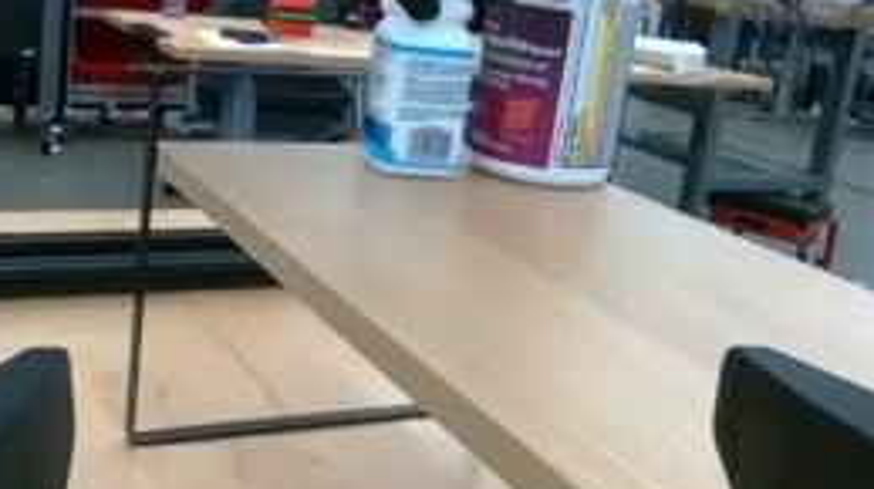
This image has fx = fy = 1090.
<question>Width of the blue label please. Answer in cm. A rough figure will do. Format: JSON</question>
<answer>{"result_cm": 4}</answer>
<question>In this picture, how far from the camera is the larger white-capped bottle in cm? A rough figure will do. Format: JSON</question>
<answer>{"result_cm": 46}</answer>
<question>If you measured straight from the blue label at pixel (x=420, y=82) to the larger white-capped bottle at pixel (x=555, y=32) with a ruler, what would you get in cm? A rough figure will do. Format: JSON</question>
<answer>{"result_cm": 6}</answer>
